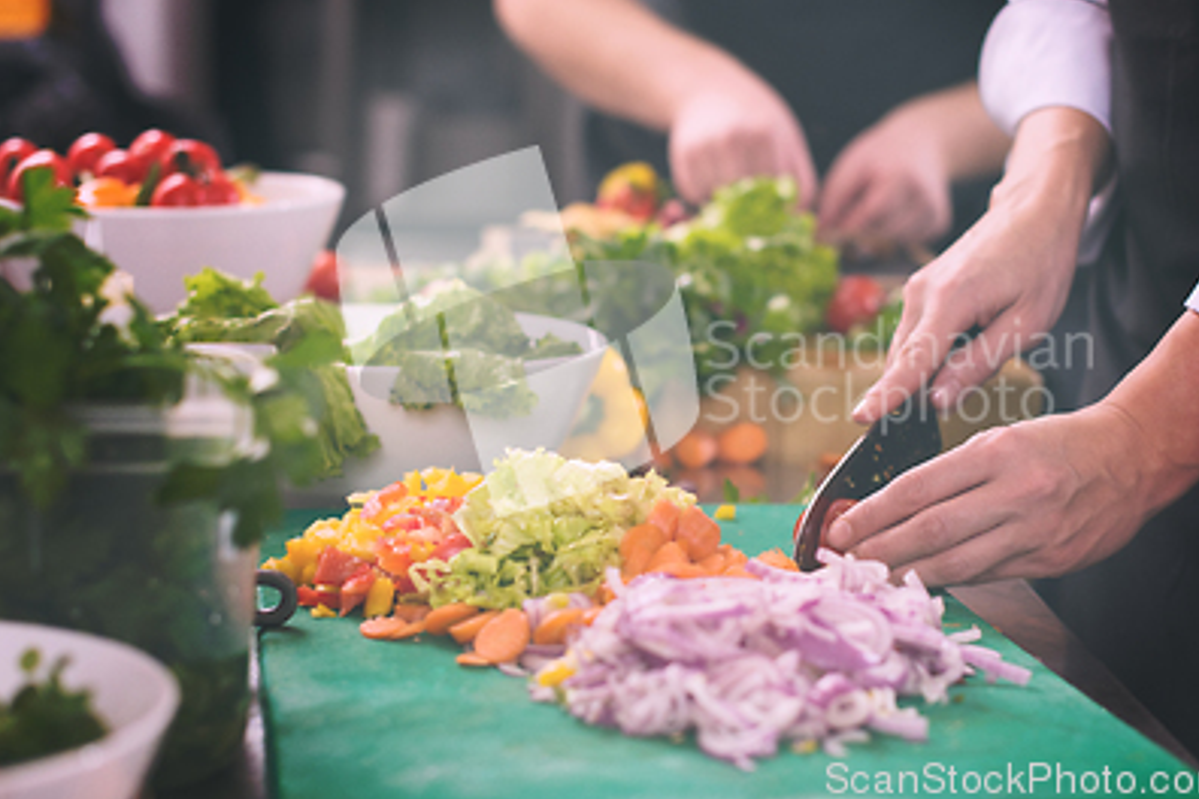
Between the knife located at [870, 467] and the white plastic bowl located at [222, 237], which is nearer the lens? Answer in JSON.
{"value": "knife"}

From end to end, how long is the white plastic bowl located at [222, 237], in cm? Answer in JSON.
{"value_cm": 15.1}

